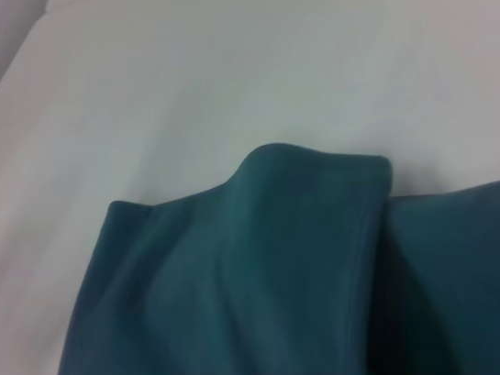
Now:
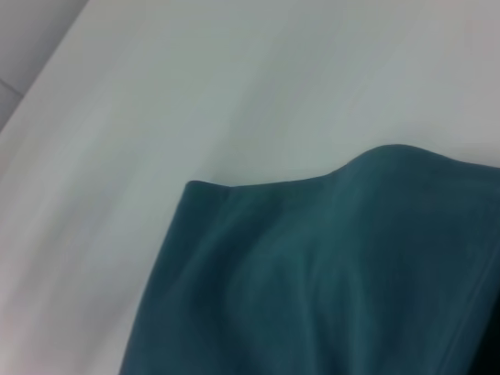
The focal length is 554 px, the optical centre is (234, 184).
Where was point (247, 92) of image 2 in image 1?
[165, 114]
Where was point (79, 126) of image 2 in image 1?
[18, 161]
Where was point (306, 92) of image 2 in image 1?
[215, 110]
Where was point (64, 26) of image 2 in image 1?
[3, 65]
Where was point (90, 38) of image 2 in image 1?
[26, 76]
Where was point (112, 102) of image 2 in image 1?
[48, 134]
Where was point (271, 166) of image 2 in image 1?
[186, 180]
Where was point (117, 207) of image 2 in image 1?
[55, 233]
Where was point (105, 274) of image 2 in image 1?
[46, 297]
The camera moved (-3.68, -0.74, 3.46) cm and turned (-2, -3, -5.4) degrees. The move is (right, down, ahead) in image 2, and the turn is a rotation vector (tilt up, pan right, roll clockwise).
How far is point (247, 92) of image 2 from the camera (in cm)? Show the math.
In image 1: (165, 114)
Lens distortion: small
With the camera's turn undone = (165, 114) rotated by (2, 3, 5.4) degrees = (202, 90)
Parallax in x = 202 - 247 = -45 px
Pixels from centre = 202 - 234 = -32 px
Depth = (focal length · move right - pixels from centre · move ahead) / parallax = (554 · (-3.68) - (-32) · 3.46) / (-45) = (-2038.72 - (-110.72)) / (-45) = -1928 / (-45) = 42.8 cm
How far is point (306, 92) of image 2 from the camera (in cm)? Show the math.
In image 1: (215, 110)
Lens distortion: small
With the camera's turn undone = (215, 110) rotated by (2, 3, 5.4) degrees = (252, 90)
Parallax in x = 252 - 306 = -54 px
Pixels from centre = 252 - 234 = 18 px
Depth = (focal length · move right - pixels from centre · move ahead) / parallax = (554 · (-3.68) - 18 · 3.46) / (-54) = (-2038.72 - 62.28) / (-54) = -2101 / (-54) = 38.9 cm
